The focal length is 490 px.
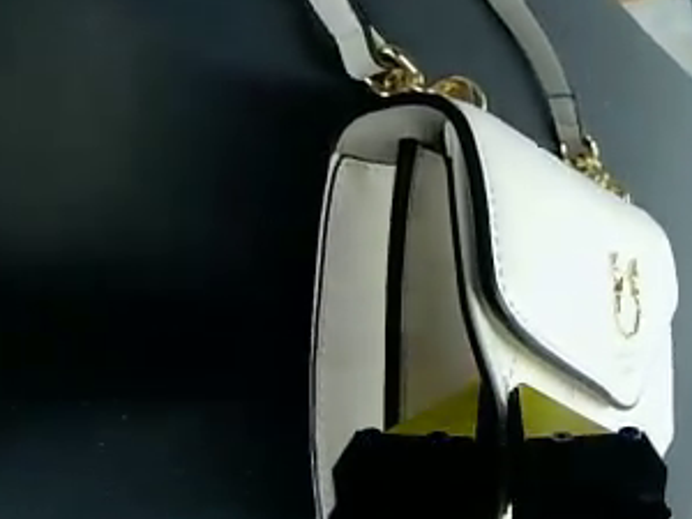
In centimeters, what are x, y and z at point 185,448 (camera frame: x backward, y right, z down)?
(-12.6, -4.8, 5.2)

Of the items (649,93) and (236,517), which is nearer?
(236,517)

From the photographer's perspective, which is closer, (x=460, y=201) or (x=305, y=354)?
(x=460, y=201)

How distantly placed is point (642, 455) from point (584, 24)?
275 mm

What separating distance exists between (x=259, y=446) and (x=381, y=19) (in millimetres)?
147

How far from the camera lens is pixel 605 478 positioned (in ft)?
0.223

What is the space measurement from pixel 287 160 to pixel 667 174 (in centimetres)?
36.7

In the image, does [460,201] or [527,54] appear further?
[527,54]

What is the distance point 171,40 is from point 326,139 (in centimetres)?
5.7

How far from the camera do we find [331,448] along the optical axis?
5.69 inches

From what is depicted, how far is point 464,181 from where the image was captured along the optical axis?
0.104m

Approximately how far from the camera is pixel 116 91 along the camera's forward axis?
110 millimetres

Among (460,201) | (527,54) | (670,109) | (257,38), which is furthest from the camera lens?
(670,109)

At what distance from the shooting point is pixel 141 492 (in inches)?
4.61

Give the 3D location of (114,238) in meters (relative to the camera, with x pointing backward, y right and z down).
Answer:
(-0.114, -0.060, -0.004)

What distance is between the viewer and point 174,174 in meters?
0.123

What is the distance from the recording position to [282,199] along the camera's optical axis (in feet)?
0.467

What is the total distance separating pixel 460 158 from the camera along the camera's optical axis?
10.5cm

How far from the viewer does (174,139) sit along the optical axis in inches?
4.78

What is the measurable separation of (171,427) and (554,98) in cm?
22.3

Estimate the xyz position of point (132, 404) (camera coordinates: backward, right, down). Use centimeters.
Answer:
(-11.7, -5.9, 3.8)

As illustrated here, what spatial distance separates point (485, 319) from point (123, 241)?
0.089 metres

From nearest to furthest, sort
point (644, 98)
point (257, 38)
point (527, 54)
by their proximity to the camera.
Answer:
point (257, 38)
point (527, 54)
point (644, 98)
